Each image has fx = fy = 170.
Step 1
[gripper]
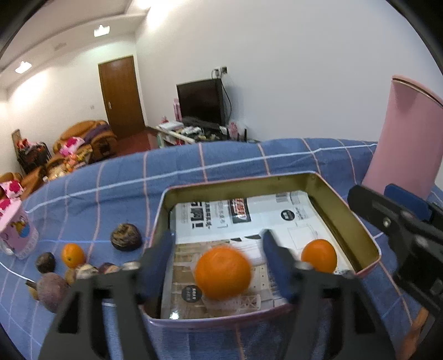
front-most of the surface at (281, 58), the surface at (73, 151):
The surface at (281, 58).
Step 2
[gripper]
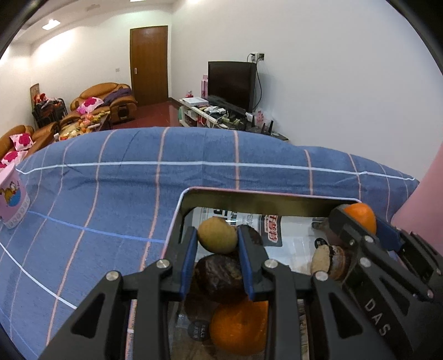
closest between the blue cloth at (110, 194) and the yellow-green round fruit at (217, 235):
The yellow-green round fruit.
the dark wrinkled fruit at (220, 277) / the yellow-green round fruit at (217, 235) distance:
2.8cm.
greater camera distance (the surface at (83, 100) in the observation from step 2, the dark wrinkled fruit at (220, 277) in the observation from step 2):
The surface at (83, 100) in the observation from step 2.
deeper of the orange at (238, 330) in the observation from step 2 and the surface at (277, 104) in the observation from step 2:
The surface at (277, 104) in the observation from step 2.
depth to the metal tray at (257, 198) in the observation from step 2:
15.6cm.
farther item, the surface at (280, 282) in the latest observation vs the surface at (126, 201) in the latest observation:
The surface at (126, 201) in the latest observation.
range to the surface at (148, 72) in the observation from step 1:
266.9cm.
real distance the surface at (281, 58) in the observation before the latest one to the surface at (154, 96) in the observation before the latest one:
280.8cm.
